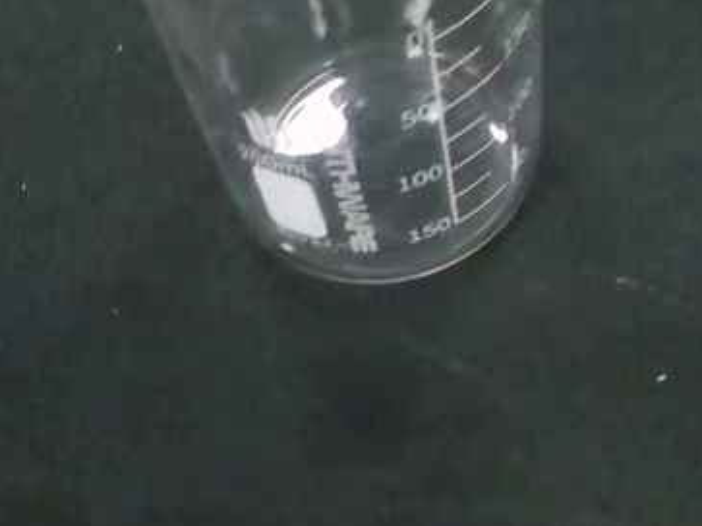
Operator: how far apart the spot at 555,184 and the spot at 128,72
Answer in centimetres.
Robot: 9.8 cm
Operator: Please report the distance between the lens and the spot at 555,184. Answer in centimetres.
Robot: 23.5 cm
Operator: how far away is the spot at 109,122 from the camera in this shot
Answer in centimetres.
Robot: 25.6 cm
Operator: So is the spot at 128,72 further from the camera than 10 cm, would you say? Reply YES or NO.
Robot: YES
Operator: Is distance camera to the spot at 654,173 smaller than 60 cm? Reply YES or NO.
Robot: YES
